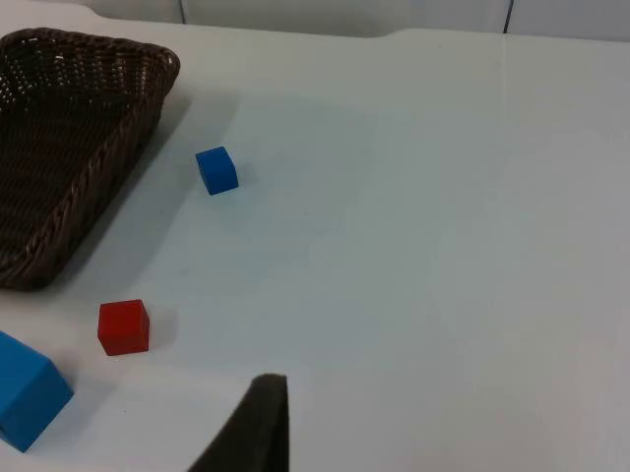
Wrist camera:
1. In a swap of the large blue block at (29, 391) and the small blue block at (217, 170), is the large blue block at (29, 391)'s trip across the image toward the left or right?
right
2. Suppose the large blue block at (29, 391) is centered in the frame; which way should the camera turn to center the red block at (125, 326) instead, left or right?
right
